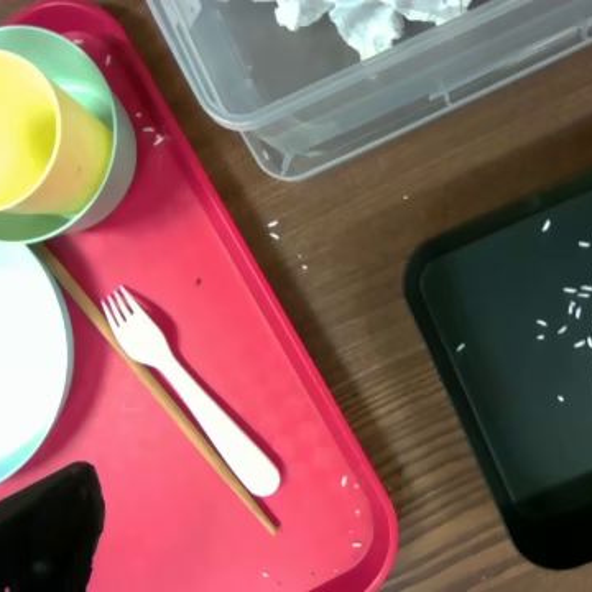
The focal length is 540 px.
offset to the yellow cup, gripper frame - Left: 18.1 cm, up: 2.6 cm, forward: 21.0 cm
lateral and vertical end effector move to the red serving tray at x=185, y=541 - Left: 10.8 cm, down: 20.6 cm
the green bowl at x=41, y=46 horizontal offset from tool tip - Left: 17.3 cm
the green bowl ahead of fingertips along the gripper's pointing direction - 24.3 cm
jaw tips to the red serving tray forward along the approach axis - 16.4 cm
